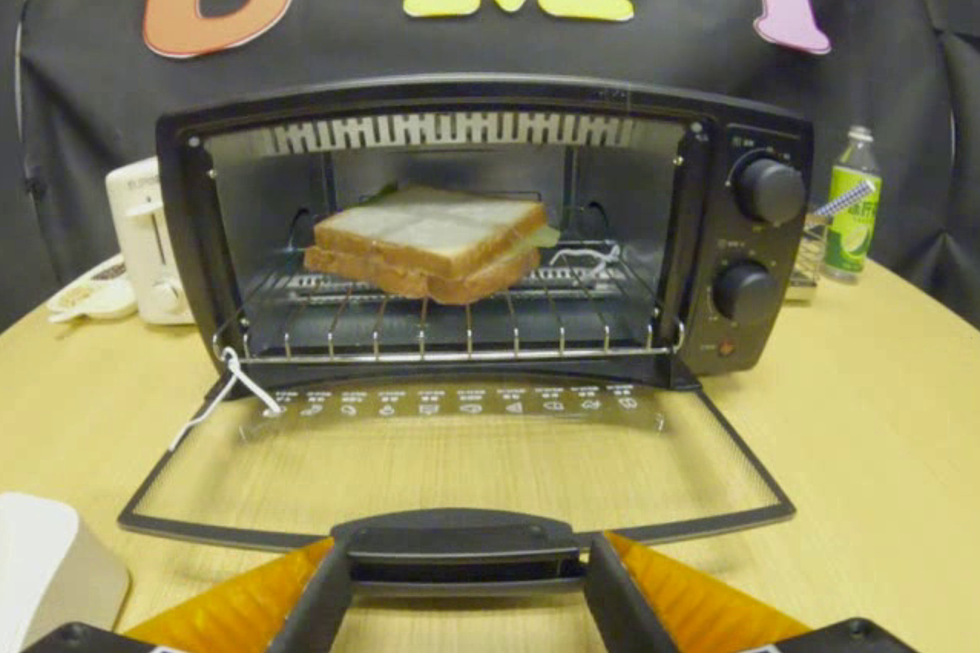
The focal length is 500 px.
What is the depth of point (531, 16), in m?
0.54
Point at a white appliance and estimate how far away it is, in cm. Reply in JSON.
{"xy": [147, 244], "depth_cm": 31.0}
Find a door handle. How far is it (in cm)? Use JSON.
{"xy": [457, 549], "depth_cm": 14.7}
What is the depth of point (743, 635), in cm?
8.0
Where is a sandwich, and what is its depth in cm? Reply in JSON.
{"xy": [427, 244], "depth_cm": 23.8}
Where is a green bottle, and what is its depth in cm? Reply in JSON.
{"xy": [859, 216], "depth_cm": 38.1}
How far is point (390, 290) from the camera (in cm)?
25.3
